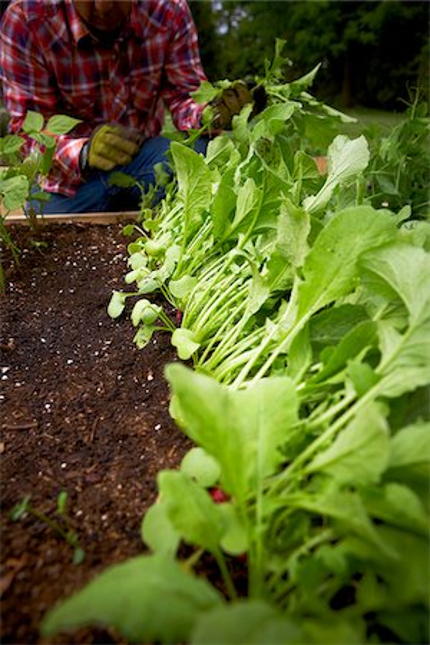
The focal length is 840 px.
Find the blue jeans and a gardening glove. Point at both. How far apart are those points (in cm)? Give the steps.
Blue jeans: pixel (113, 194), depth ≈ 164.2 cm
Gardening glove: pixel (111, 146), depth ≈ 151.8 cm
Gap across the image ≈ 6.7 cm
Depth gap = 164.2 - 151.8 = 12.4 cm
Total distance = √(gap across the image² + depth gap²) = √(6.7² + 12.4²) = 14.1 cm
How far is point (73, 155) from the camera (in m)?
1.559
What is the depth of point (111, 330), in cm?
109.1
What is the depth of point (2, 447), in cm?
89.0
